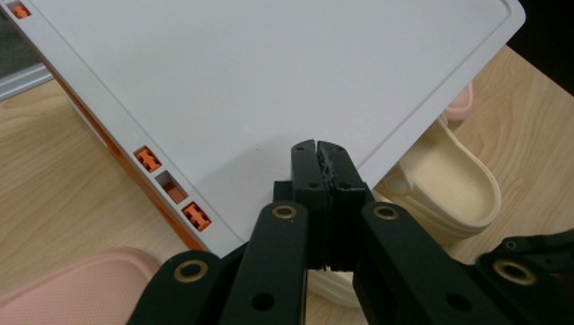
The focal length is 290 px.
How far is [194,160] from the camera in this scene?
105 mm

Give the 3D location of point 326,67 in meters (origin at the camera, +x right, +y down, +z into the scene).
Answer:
(0.019, -0.044, 0.135)

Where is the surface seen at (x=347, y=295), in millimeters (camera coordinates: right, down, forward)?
(51, 112, 244)

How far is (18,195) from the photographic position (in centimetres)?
24.3

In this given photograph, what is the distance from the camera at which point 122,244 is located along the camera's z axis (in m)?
0.243

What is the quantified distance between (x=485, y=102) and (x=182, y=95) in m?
0.433

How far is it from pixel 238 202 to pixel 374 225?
4.6cm

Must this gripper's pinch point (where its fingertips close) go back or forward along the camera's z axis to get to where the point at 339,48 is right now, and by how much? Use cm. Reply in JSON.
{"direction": "forward", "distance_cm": 2.8}

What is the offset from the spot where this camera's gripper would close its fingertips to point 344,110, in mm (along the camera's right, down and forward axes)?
(15, -29, 15)

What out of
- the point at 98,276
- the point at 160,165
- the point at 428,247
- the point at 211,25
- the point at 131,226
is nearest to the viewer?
the point at 428,247

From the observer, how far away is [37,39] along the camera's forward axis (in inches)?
4.40

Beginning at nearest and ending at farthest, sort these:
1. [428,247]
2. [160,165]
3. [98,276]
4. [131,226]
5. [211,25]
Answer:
1. [428,247]
2. [160,165]
3. [211,25]
4. [98,276]
5. [131,226]

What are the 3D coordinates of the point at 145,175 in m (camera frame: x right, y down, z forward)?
(-0.048, 0.005, 0.099)

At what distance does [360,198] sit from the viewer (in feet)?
0.257

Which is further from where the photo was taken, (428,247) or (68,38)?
(68,38)

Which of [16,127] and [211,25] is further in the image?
[16,127]

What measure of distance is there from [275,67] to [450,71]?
92 mm

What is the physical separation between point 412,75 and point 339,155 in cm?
7.9

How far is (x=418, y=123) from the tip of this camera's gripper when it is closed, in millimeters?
58

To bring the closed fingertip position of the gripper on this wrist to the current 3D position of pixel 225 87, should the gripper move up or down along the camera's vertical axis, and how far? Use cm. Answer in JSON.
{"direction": "up", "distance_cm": 3.7}

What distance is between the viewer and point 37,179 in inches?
9.89

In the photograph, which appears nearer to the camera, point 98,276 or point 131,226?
point 98,276

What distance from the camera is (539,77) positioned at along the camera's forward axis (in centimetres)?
45.1

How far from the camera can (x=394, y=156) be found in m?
0.114

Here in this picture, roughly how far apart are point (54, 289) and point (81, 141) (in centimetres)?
13.3

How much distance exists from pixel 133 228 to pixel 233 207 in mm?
196

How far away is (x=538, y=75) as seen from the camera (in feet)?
1.488
